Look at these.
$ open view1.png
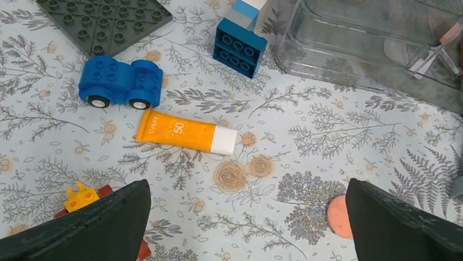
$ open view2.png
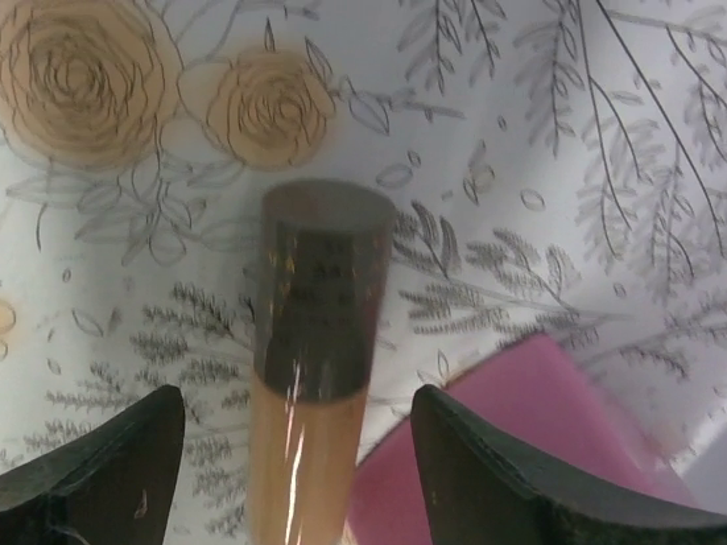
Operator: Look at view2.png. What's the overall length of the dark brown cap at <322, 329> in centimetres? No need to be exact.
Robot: A ruler laid along the dark brown cap at <322, 329> would read about 5cm.
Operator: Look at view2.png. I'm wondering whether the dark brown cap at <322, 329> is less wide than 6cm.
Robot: Yes
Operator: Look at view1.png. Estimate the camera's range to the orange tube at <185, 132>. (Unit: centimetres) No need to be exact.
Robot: The estimated depth of the orange tube at <185, 132> from the camera is 42cm.
